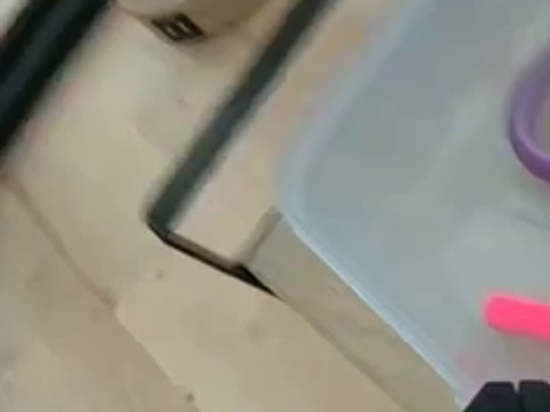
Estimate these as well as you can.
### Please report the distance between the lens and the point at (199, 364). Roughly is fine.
It's 42 cm away.

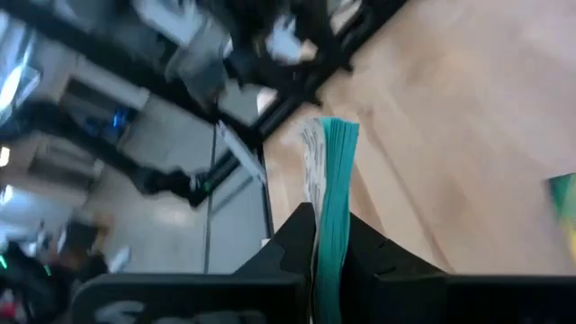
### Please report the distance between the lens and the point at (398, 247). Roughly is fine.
It's 7 cm away.

